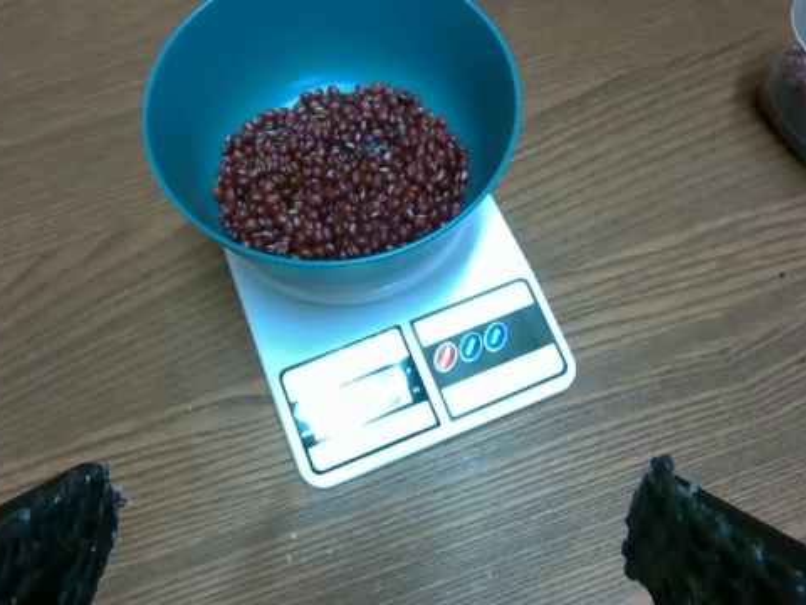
<question>Should the TCP slide left or right to align with the bowl at pixel (170, 84)?</question>
<answer>left</answer>
<question>What is the separation between the fingertips and the scale at pixel (531, 288)?</question>
<answer>~22.0 cm</answer>
<question>Hand frame: the bowl at pixel (170, 84)'s up/down offset from the tool axis?</question>
<answer>5.2 cm up</answer>
<question>how far forward must the claw go to be level with the bowl at pixel (170, 84)</question>
<answer>~20.2 cm</answer>
